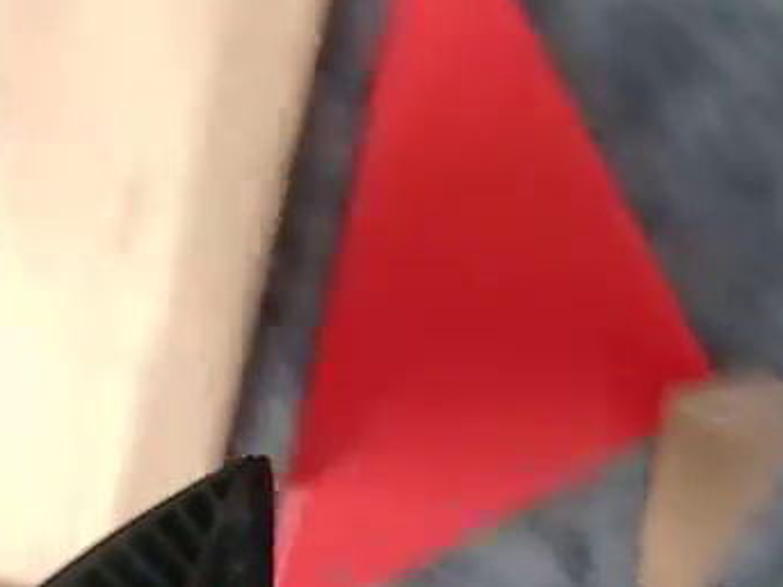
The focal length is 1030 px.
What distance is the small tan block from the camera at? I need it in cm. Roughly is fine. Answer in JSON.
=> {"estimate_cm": 13}
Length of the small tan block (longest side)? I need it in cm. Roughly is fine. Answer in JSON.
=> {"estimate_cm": 3}
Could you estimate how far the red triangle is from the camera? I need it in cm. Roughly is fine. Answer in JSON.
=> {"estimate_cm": 13}
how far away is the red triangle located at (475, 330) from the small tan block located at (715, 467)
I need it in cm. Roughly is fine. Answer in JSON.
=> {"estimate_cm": 4}
